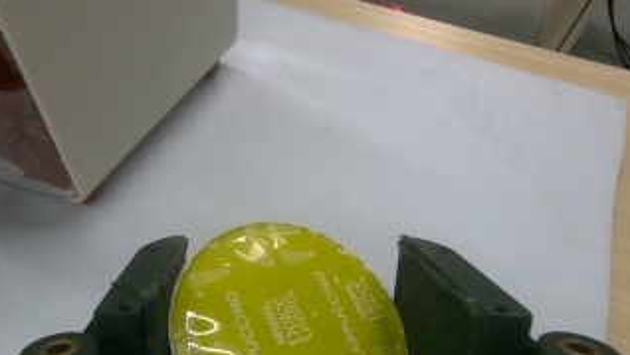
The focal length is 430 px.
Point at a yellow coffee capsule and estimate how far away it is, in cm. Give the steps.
Position in the image: (290, 354)
Edges: (173, 346), (405, 346)
Apparent size = 405 − 173 = 232 px
Real size ≈ 4.8 cm
Distance = focal length × real size / apparent size = 430 × 4.8 / 232 = 8.9 cm
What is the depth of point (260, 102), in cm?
27.5
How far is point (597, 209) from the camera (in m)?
0.233
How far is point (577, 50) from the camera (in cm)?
145.8
